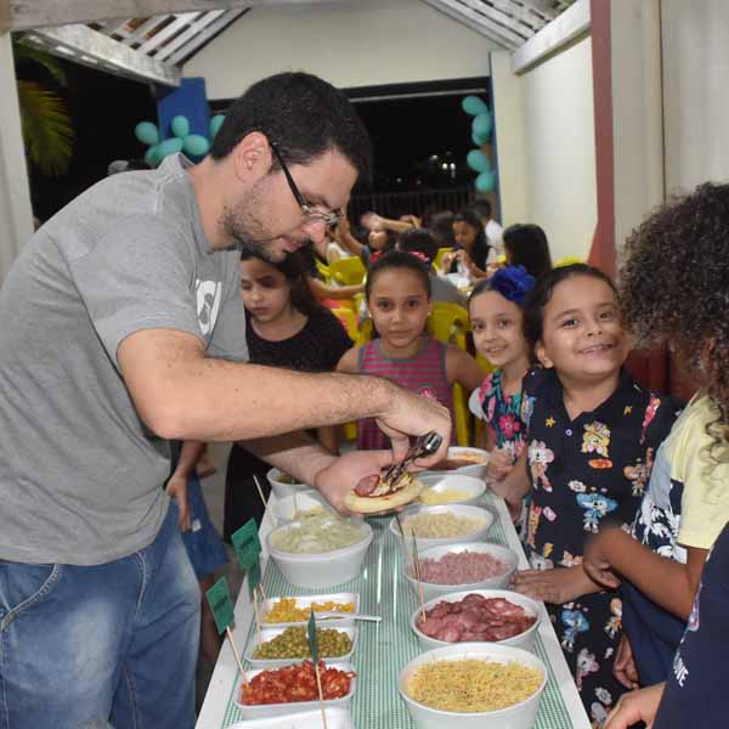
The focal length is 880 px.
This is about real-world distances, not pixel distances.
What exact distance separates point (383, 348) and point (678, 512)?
1.74 meters

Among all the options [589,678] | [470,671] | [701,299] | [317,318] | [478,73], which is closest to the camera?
[701,299]

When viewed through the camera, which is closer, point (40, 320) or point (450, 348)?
point (40, 320)

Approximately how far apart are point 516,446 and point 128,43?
7985 millimetres

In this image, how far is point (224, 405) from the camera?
1.23 metres

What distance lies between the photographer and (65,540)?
1545mm

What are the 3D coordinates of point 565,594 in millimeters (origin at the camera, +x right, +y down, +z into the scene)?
(420, 481, 1836)

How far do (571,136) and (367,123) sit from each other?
6.72m

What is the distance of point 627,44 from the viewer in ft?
12.3

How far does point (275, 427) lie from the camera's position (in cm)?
128

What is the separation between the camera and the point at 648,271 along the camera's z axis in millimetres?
1265

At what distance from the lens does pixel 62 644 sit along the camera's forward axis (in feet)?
4.95

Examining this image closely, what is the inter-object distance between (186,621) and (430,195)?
478 inches

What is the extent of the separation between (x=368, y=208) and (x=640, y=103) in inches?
401

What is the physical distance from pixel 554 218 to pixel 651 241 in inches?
299

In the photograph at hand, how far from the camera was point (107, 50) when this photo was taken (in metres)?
8.25

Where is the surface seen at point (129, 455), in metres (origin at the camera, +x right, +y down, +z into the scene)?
(-0.43, 0.17, 1.60)

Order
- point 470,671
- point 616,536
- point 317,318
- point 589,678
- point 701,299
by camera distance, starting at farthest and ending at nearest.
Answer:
point 317,318, point 589,678, point 616,536, point 470,671, point 701,299

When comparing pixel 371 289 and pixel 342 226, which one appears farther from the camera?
pixel 342 226

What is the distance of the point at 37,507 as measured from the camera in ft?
5.05

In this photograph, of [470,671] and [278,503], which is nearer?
[470,671]

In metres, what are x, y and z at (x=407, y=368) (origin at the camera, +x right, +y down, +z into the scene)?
(0.15, 0.02, 3.14)

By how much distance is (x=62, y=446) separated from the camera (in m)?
1.53
